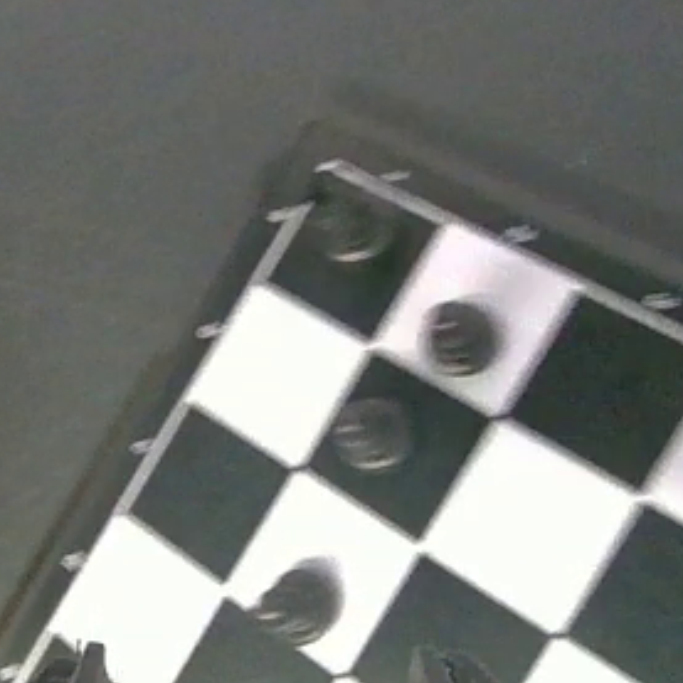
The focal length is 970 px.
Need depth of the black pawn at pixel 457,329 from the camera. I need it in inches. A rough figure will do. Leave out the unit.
8
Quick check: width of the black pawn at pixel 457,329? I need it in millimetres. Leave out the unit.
15
